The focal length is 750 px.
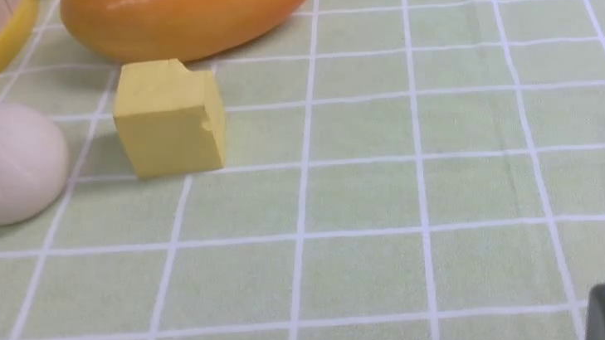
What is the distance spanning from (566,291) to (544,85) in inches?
4.58

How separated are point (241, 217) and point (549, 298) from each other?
12.3 cm

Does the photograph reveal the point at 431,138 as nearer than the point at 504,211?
No

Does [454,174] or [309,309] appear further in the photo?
[454,174]

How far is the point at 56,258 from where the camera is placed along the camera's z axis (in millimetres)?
302

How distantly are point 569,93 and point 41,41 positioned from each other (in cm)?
27.2

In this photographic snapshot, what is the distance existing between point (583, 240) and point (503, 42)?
129 mm

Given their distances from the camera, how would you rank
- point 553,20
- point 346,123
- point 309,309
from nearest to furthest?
point 309,309
point 346,123
point 553,20

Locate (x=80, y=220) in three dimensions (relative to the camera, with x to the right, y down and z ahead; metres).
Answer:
(-0.087, 0.020, 0.315)

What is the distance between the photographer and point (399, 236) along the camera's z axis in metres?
0.285

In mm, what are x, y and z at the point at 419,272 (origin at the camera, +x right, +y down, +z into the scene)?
(42, 38, 272)

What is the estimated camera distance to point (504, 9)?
38.5 cm

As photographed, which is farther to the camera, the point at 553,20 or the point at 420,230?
the point at 553,20

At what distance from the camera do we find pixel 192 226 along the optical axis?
304 mm

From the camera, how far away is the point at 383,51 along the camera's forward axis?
37.3 centimetres

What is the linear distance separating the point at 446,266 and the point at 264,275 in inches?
2.63

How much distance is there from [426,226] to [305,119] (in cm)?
8.6

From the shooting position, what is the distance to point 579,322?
24.8 cm

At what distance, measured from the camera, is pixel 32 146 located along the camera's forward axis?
306 millimetres

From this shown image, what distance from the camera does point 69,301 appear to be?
0.937 feet

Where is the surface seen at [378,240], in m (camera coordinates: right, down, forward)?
(0.029, 0.027, 0.285)

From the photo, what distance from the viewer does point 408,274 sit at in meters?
0.271

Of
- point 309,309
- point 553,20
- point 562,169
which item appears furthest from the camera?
point 553,20
